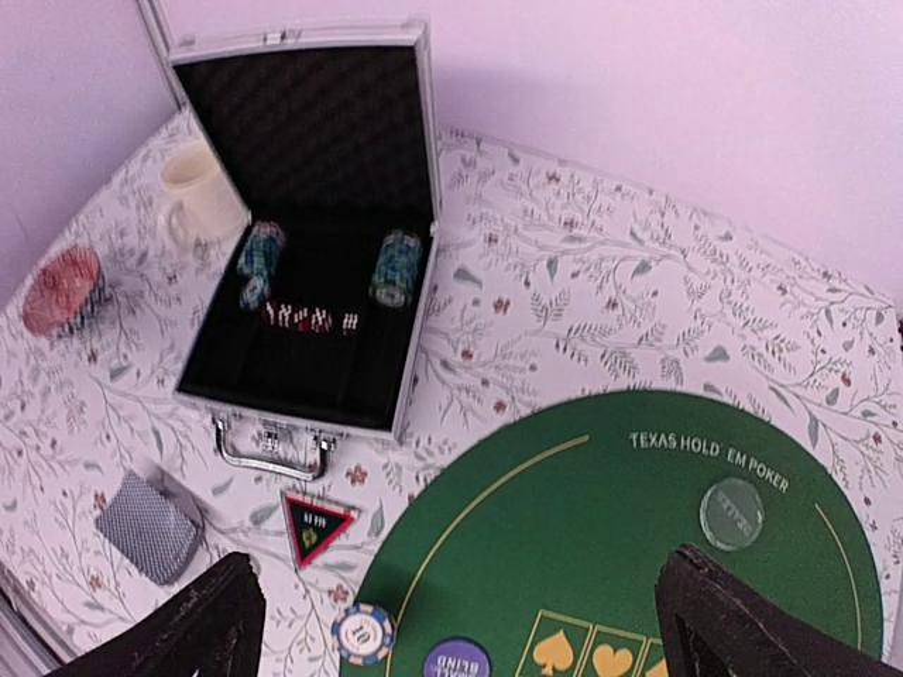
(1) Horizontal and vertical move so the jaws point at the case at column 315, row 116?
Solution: Left 0.110 meters, then up 0.098 meters
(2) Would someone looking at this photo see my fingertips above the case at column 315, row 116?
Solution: No
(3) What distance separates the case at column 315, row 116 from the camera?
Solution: 0.345 meters
